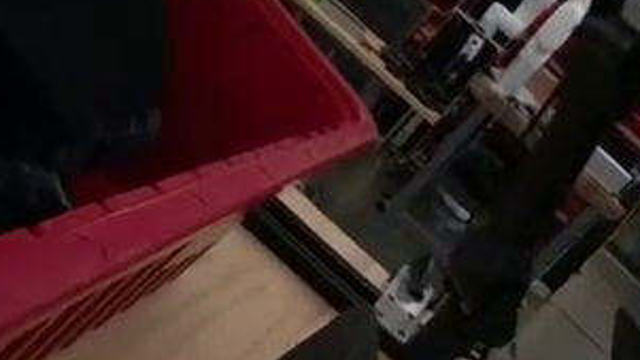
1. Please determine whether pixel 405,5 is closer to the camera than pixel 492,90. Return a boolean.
False
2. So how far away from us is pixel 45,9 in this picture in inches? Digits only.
15.2
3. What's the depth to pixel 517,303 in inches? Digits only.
26.7
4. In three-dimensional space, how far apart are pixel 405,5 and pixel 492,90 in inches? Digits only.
42.8
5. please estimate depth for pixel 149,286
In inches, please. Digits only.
20.0
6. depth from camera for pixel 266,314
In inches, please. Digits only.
25.2
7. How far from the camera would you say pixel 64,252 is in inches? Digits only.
7.9
